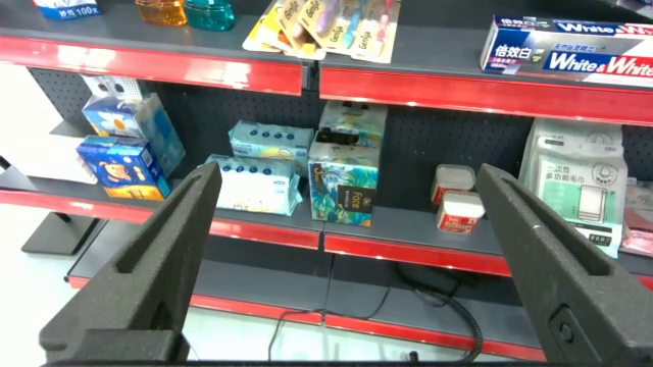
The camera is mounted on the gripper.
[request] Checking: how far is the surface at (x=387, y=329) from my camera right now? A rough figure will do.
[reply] 96 centimetres
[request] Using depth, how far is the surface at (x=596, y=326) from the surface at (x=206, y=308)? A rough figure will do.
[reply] 103 centimetres
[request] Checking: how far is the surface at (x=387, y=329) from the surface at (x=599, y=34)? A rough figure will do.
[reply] 84 centimetres
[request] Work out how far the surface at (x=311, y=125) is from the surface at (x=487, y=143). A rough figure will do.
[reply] 42 centimetres
